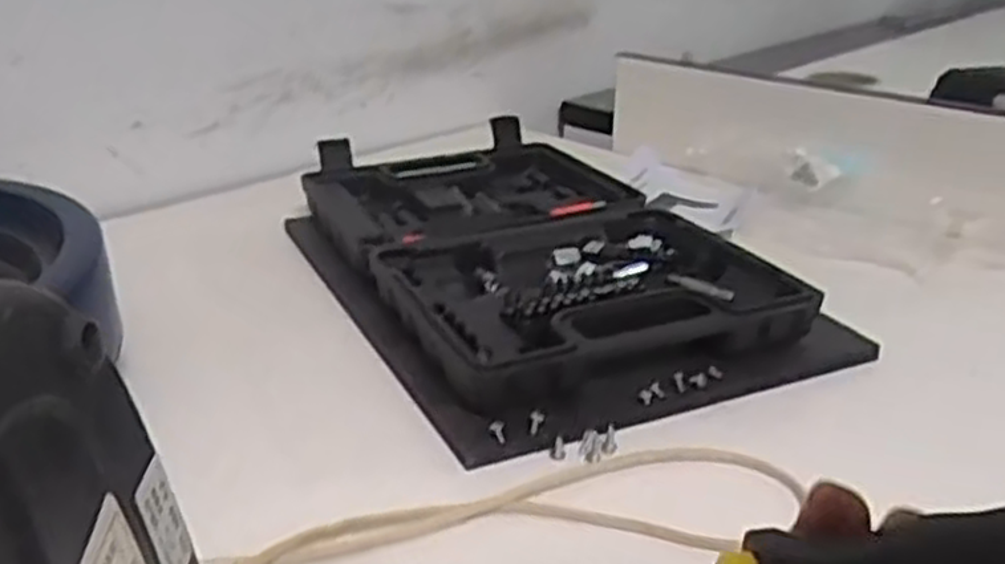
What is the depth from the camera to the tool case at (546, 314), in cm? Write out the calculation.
Edges: (318, 143), (755, 393)
True size across the view: about 32.8 cm
Apparent size = sqrt((755 - 318)^2 + (393 - 143)^2) = 503 px
Focal length: about 950 px
Distance = focal length * true size / apparent size = 950 * 32.8 / 503 = 61.9 cm
